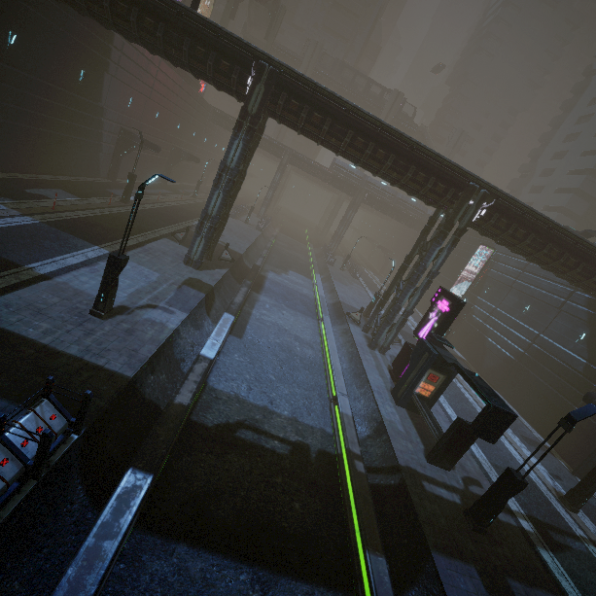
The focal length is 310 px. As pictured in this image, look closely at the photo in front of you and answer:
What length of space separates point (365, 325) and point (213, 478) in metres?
16.9

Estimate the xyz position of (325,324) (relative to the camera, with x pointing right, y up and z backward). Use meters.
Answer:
(2.01, -1.92, -22.90)

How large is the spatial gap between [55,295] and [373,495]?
13.6 metres

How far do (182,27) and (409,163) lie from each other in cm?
1350

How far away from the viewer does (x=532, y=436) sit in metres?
21.0

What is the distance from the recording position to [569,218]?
4647cm

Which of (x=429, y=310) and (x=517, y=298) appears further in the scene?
(x=517, y=298)

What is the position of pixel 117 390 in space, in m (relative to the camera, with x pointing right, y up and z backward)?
(-5.20, -2.65, -9.05)

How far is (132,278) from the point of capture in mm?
15145

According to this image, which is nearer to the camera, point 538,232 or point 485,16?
point 538,232

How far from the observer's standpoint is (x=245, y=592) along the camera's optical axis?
23.5ft

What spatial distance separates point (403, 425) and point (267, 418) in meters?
6.56

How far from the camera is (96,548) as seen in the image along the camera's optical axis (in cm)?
608

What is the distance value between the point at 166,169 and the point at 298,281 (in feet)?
78.2

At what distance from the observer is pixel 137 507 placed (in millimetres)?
7020

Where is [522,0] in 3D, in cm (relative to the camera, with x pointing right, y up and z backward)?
(4596, 6091, -6230)

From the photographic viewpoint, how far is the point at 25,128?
63.7ft

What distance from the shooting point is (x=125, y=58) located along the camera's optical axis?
81.4 feet

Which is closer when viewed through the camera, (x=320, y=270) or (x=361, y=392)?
(x=361, y=392)

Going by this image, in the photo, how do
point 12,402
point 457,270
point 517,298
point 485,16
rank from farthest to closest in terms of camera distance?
point 485,16 > point 457,270 > point 517,298 > point 12,402

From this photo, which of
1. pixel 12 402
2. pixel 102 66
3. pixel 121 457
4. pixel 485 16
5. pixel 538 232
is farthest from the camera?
pixel 485 16

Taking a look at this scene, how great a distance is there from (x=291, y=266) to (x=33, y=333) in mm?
29088

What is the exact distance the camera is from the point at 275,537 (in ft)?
28.0
